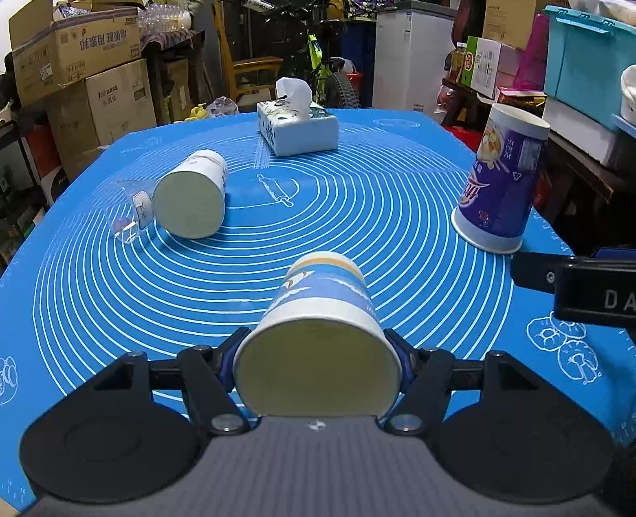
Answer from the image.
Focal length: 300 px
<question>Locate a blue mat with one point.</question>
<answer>x=358, y=223</answer>
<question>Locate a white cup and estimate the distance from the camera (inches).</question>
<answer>x=193, y=194, 9.2 in</answer>
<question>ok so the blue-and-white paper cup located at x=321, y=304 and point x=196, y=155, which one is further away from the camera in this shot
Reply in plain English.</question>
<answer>Looks like point x=196, y=155.</answer>
